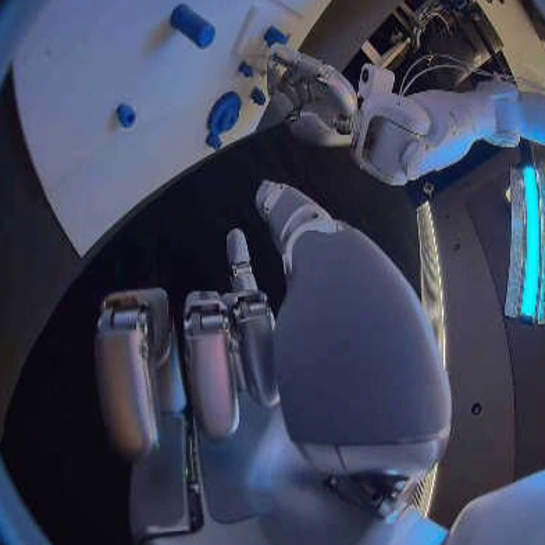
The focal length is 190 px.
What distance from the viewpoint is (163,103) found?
145 mm

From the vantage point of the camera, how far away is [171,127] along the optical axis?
0.183m

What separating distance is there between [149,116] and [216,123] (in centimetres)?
11.8

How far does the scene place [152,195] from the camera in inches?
9.60

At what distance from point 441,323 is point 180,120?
1868 mm

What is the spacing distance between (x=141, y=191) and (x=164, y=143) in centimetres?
6.2

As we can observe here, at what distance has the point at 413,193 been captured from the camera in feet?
6.624

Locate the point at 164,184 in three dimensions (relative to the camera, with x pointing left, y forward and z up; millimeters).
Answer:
(168, 254, 108)

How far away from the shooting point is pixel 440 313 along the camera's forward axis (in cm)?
120.0

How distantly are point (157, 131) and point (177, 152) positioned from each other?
0.061 m

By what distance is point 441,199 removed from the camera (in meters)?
1.742

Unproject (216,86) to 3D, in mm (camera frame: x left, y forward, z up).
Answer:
(76, 192, 190)

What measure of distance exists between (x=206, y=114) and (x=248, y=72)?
73 mm

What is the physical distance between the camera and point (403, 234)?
1563 millimetres

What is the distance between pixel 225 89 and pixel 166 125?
97 mm

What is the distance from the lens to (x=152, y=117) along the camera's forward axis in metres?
0.146

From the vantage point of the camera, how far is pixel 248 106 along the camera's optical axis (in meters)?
0.289

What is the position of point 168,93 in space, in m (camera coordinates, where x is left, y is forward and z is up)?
(0.107, 0.141, 0.142)
